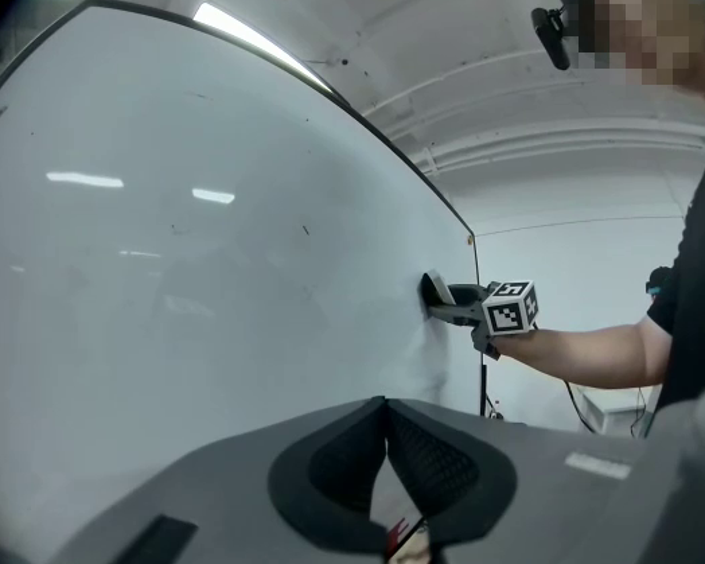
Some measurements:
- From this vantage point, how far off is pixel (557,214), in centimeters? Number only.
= 126.0
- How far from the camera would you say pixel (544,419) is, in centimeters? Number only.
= 101.9
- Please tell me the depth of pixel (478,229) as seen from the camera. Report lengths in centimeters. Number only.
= 178.0
